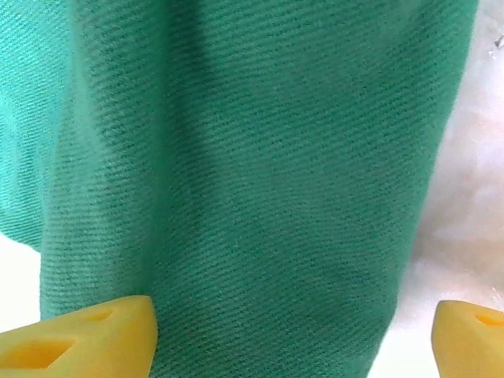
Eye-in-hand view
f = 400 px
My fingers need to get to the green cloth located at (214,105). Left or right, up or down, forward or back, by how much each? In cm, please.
left by 1.8, up by 4.7, forward by 1.6
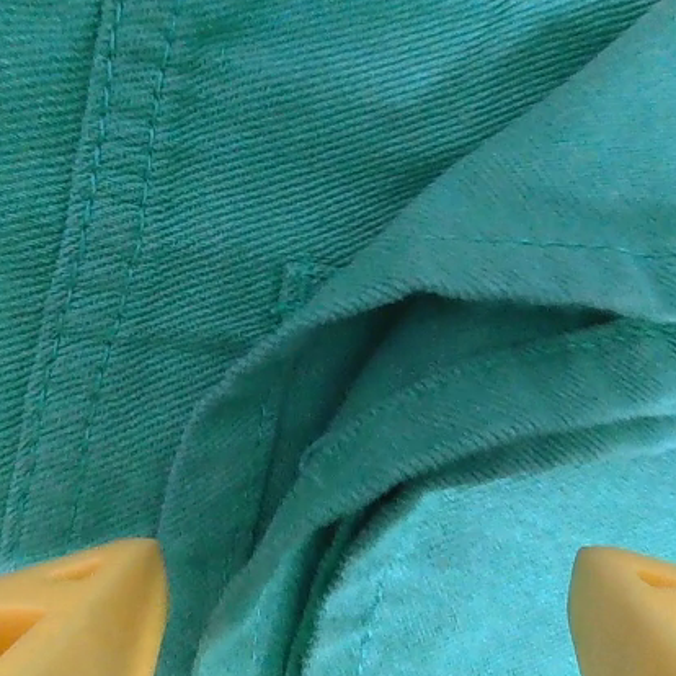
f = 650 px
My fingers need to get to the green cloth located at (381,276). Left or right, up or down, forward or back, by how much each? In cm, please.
right by 0.1, up by 3.9, forward by 1.9
